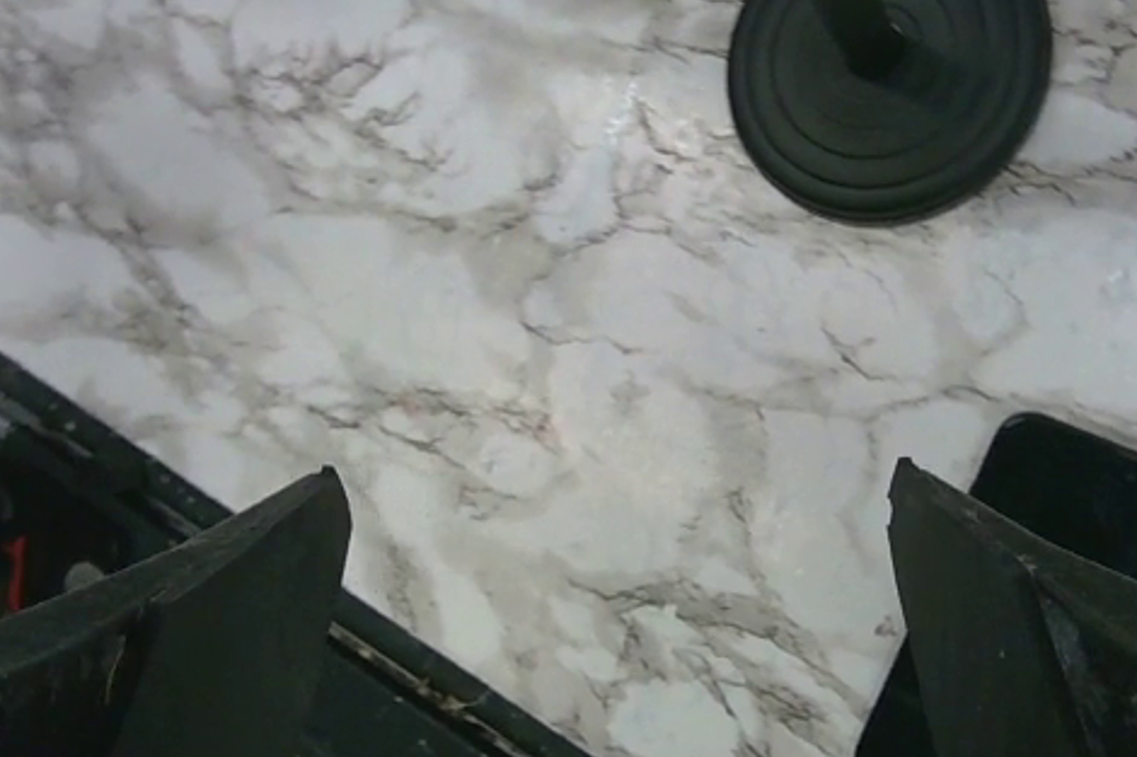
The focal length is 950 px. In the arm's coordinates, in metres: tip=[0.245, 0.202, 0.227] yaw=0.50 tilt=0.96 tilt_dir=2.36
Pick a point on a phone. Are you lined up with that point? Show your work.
Phone: at (1101, 501)
Where the gripper would land if it went straight down: (861, 432)
Offset right in the picture ≈ 0.079 m
Offset up in the picture ≈ -0.023 m
Picture right, in the arm's axes = (cos(yaw), sin(yaw)) = (cos(0.50), sin(0.50)) = (0.878, 0.479)
Picture up, in the arm's axes = (-sin(yaw), cos(yaw)) = (-0.479, 0.878)
Move = offset right · picture right + offset up · picture up = 0.079 · (0.878, 0.479) + (-0.023) · (-0.479, 0.878) = (0.080, 0.018) m
New position = tip + move = (0.245, 0.202) + (0.080, 0.018) = (0.325, 0.220) m
Length of the move = √(0.080² + 0.018²) = 0.082 m
Lined up (within 0.02 m)? 0.082 ≥ 0.02, so no
